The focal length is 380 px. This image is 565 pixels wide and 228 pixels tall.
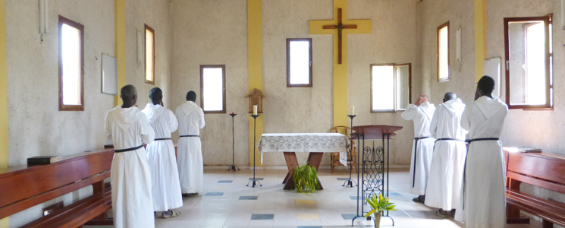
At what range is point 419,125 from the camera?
579cm

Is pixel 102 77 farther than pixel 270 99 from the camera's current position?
No

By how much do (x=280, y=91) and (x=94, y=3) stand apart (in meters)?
4.63

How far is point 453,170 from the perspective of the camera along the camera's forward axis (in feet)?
16.8

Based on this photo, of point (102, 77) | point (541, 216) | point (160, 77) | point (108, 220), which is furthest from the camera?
point (160, 77)

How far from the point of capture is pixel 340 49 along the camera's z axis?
9109 millimetres

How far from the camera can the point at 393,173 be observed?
8.39 metres

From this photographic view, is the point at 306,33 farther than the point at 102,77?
Yes

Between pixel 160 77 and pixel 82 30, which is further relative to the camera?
pixel 160 77

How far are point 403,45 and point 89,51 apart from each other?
686 centimetres

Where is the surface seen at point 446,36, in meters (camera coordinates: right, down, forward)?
(3.42, -1.62, 7.90)

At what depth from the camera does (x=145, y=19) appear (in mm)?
7512

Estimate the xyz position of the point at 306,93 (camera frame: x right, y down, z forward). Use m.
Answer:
(0.59, -0.49, 9.14)

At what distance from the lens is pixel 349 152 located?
28.0ft

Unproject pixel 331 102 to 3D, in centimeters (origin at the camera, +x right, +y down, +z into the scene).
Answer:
(117, -27, 915)

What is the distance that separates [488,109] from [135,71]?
569cm

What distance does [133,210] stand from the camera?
12.7 ft

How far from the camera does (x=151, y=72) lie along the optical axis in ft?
26.1

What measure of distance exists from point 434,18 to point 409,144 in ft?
9.69

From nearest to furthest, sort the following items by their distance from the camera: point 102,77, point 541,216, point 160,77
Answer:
point 541,216
point 102,77
point 160,77

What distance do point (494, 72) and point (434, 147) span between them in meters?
1.77

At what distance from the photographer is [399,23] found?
918cm

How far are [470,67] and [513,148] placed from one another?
7.01 ft
